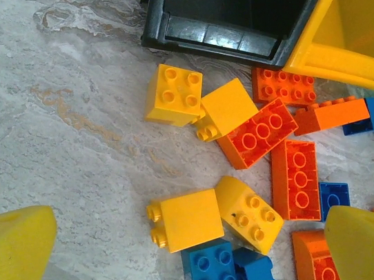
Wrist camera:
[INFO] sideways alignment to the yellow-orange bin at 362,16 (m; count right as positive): 0.184
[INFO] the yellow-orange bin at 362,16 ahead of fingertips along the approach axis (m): 0.238
